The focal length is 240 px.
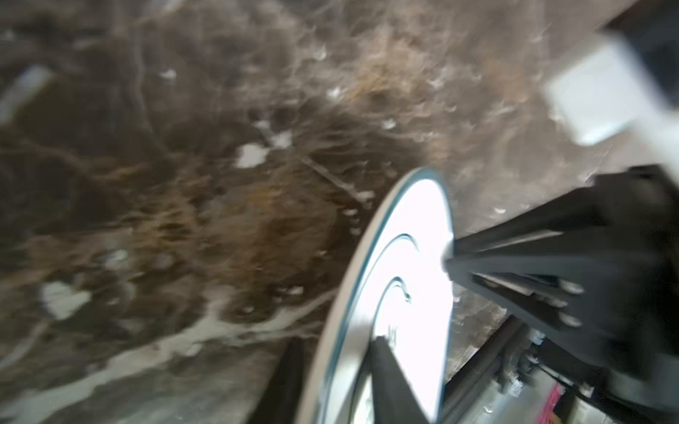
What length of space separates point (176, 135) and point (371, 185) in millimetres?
81

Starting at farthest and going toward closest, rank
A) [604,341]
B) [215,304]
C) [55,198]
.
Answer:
[604,341]
[215,304]
[55,198]

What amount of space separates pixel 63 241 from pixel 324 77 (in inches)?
3.60

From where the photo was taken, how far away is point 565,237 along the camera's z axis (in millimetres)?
118

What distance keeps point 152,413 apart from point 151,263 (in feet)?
0.17

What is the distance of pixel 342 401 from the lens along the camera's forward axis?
79mm

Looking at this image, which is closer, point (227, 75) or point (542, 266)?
point (227, 75)

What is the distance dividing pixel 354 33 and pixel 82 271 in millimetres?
116

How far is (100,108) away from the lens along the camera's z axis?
0.06 meters

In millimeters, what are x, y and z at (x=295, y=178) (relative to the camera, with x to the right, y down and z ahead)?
(-17, -12, 96)

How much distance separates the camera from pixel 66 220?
0.202 feet

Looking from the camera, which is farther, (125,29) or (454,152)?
(454,152)

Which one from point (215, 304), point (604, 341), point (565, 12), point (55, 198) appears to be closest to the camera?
point (55, 198)

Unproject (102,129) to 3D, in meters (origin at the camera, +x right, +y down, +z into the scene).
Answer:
(-0.061, -0.020, 0.061)

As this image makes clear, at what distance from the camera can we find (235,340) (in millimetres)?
96

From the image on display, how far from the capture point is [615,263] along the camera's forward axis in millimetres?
99

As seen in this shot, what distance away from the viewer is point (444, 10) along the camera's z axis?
0.12 meters

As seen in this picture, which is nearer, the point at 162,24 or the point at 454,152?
the point at 162,24

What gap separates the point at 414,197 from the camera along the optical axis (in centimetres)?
12.3

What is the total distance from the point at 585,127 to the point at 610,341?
3.76 inches

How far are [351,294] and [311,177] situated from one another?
45 millimetres

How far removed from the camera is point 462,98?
14.6cm

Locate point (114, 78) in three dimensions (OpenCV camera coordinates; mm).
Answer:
(-57, -32, 61)
